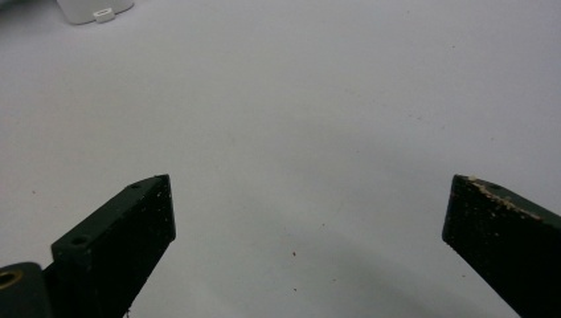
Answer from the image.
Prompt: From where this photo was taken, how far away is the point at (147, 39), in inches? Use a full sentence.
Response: The camera sees the point at (147, 39) at a depth of 10.3 inches.

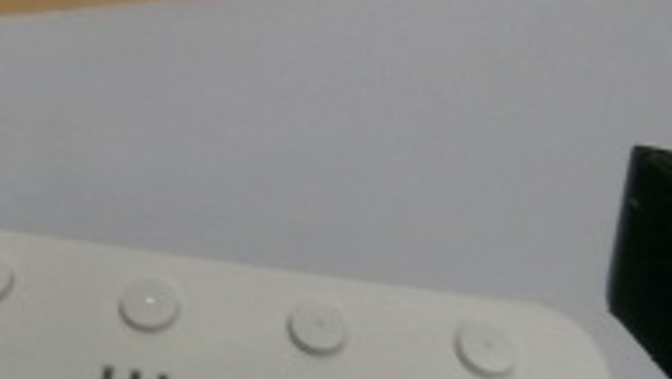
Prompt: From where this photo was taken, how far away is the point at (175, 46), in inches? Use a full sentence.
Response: The camera sees the point at (175, 46) at a depth of 12.1 inches.

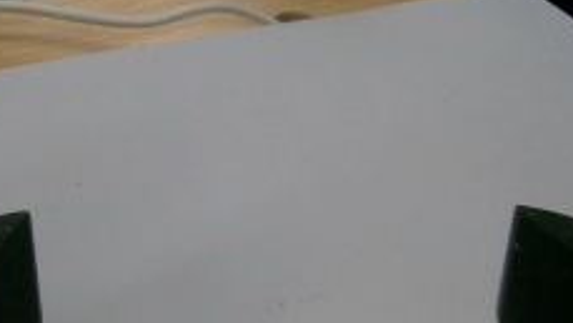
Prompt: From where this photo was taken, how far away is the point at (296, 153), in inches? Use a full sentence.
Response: The camera sees the point at (296, 153) at a depth of 11.2 inches.

